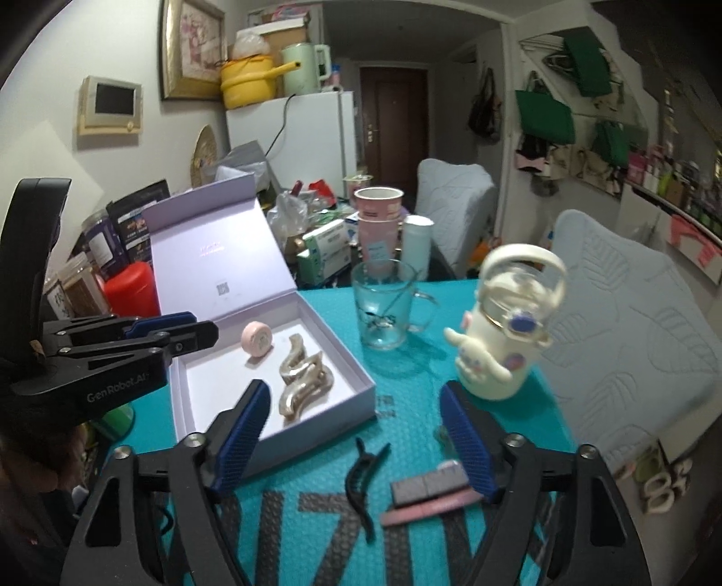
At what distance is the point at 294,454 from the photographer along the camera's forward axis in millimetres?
271

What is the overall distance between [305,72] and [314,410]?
1.16m

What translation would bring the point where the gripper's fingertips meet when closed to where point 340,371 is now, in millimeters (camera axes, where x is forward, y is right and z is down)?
(236, -20, 49)

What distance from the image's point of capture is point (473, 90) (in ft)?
6.08

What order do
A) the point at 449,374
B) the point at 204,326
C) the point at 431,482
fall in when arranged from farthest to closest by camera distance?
the point at 449,374, the point at 431,482, the point at 204,326

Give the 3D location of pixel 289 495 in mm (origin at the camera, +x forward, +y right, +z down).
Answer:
(235, -68, 194)

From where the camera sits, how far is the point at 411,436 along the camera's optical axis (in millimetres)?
287

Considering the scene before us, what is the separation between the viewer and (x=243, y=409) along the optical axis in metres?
0.09

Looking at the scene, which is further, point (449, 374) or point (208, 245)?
point (208, 245)

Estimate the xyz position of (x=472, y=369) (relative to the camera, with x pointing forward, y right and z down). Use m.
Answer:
(0.276, 0.126, 0.066)

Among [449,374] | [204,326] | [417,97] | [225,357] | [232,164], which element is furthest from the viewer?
[417,97]

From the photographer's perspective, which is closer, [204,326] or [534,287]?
[204,326]

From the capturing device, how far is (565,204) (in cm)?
161.6

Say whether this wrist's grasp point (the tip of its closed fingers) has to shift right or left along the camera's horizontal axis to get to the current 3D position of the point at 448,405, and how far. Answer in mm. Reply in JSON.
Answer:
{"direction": "right", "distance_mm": 37}

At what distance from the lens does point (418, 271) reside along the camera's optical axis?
532mm

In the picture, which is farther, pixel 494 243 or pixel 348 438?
pixel 494 243

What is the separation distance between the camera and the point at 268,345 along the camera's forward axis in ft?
1.30

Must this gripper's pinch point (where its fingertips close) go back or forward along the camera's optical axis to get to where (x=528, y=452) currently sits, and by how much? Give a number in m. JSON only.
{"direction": "back", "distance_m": 0.065}

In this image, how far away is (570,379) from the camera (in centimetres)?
35.8

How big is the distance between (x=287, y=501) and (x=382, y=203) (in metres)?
0.46

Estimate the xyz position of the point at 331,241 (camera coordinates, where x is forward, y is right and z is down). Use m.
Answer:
(0.537, -0.047, -0.131)

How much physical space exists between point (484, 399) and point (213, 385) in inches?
14.58

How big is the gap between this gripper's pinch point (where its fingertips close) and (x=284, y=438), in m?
0.17

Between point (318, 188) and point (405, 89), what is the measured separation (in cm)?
332.3

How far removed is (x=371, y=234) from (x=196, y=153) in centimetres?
52.1

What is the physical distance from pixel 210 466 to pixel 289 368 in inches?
10.81

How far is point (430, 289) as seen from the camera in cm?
51.0
